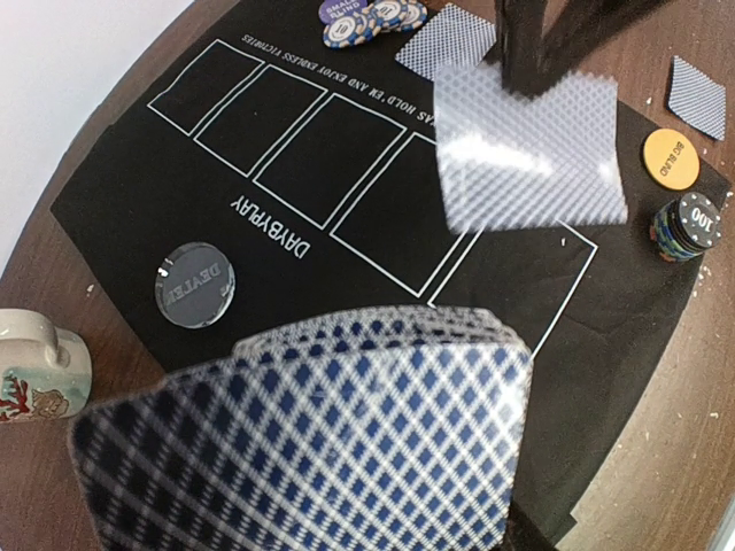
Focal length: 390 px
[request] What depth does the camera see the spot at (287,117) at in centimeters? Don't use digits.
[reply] twenty-eight centimetres
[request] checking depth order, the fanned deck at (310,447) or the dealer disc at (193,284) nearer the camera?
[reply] the fanned deck
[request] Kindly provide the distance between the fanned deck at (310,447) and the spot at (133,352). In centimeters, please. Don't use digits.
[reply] twenty-seven centimetres
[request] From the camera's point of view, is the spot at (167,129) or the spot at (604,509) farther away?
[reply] the spot at (167,129)
